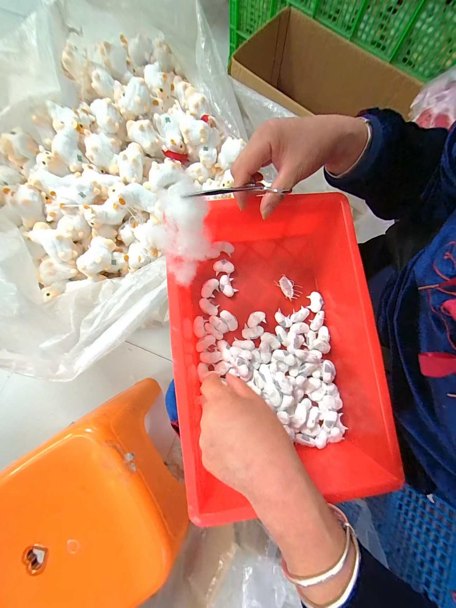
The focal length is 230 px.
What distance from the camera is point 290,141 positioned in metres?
0.24

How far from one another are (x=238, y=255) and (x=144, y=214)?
1.493 feet

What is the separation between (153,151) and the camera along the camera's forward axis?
2.370 ft

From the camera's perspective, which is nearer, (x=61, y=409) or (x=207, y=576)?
(x=207, y=576)

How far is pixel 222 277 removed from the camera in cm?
35.6

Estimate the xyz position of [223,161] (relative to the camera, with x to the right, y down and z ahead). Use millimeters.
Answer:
(-16, -478, 757)

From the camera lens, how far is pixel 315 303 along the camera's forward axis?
0.36m

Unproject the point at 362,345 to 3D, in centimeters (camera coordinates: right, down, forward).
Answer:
(20.8, 6.5, 35.0)

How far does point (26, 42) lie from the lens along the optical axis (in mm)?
644

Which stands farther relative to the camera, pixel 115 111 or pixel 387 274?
pixel 115 111

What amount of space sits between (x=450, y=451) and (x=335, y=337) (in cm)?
16.9

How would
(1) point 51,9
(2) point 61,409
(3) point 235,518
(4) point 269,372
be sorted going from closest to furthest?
(3) point 235,518 < (4) point 269,372 < (1) point 51,9 < (2) point 61,409

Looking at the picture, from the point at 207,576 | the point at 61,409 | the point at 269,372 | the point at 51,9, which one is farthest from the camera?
the point at 61,409

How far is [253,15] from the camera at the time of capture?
795mm

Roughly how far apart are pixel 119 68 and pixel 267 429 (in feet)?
3.40

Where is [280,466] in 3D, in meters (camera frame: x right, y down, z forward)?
(0.045, 0.138, 0.192)

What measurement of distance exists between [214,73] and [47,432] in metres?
1.25

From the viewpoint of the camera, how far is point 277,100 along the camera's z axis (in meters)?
0.65

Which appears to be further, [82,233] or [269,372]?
[82,233]

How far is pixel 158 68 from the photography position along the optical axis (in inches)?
29.07

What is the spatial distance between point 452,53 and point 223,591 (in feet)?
4.37

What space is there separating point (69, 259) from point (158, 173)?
35.9cm

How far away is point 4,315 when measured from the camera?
455 millimetres
